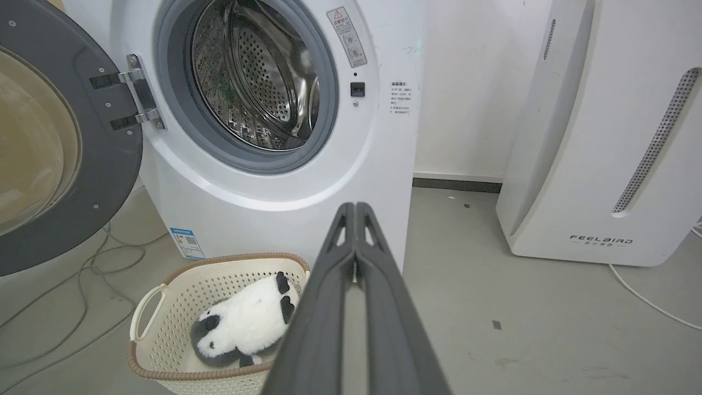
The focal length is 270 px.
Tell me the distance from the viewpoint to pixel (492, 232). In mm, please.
Approximately 844 millimeters.
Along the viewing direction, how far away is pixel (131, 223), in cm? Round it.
97 centimeters or so.
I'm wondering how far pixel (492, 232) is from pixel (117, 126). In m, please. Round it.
Around 0.98 meters.
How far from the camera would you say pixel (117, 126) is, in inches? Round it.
Pixel (117, 126) sits about 19 inches away.
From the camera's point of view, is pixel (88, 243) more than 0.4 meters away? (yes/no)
yes
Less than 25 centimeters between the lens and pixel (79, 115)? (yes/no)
no
